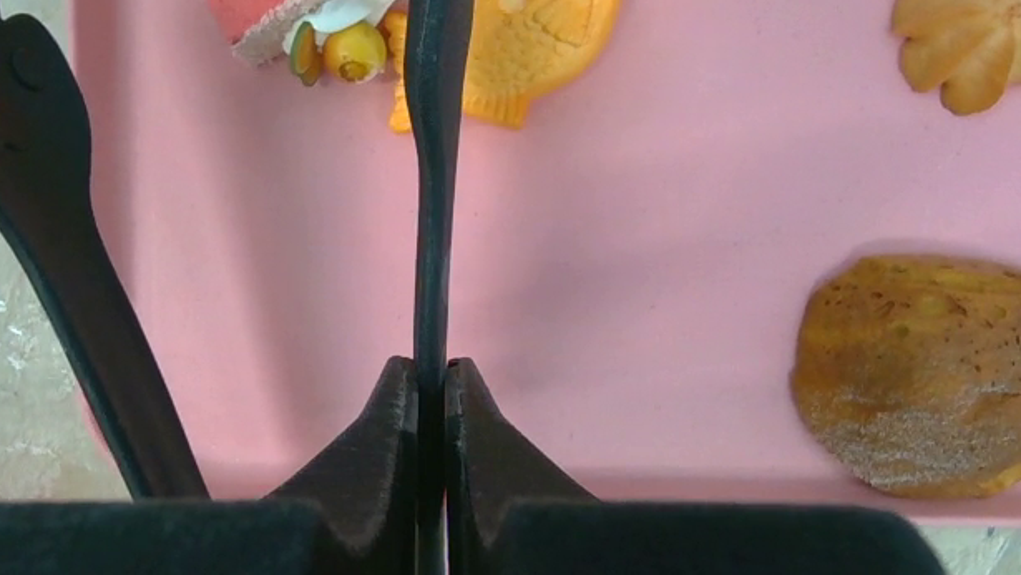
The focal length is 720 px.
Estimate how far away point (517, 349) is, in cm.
18.7
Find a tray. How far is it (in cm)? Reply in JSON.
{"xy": [741, 157], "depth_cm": 18.3}
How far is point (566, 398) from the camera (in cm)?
18.9
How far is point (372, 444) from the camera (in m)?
0.097
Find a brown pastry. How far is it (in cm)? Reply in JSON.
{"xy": [962, 381], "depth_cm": 16.5}
